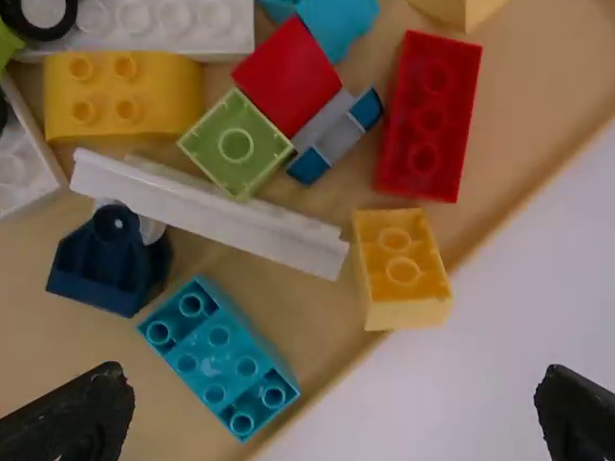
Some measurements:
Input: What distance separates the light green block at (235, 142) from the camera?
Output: About 17 centimetres.
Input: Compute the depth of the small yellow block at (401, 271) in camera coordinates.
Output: About 16 centimetres.
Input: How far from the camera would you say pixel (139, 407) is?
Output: About 19 centimetres.
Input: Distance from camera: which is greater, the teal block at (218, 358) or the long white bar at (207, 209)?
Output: The teal block.
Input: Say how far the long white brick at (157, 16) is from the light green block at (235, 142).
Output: About 6 centimetres.
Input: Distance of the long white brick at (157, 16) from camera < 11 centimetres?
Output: No.
